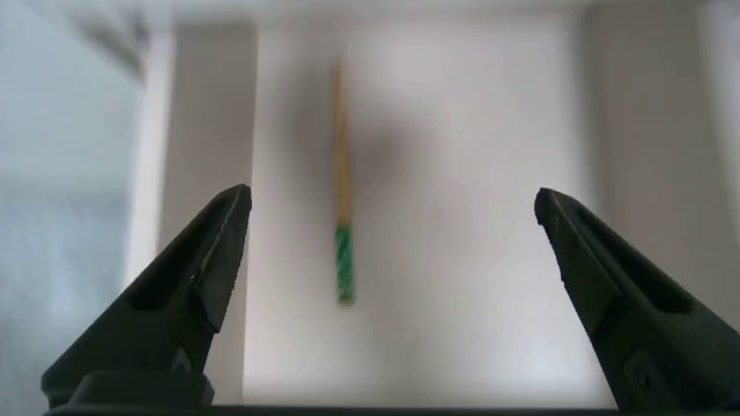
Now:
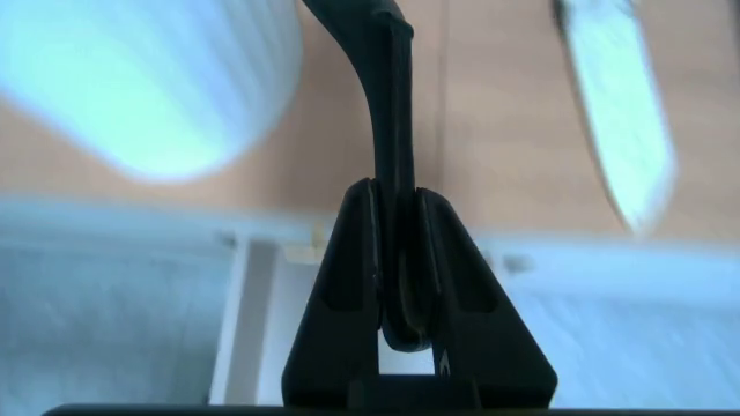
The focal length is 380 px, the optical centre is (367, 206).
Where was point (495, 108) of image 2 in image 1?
out of view
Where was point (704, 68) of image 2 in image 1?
out of view
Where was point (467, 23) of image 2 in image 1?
out of view
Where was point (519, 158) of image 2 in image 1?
out of view
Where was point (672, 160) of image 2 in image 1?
out of view
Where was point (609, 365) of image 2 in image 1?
out of view
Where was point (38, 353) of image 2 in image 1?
out of view
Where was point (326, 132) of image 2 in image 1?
out of view
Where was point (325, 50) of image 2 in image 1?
out of view
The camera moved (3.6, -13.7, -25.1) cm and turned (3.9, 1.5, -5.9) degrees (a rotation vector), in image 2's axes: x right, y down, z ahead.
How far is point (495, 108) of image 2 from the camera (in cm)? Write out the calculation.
Same point in image 1: out of view, so can't triangulate
Depth by eye ≈ 25.9 cm
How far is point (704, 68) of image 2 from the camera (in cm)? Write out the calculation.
Same point in image 1: out of view, so can't triangulate
Depth by eye ≈ 26.5 cm
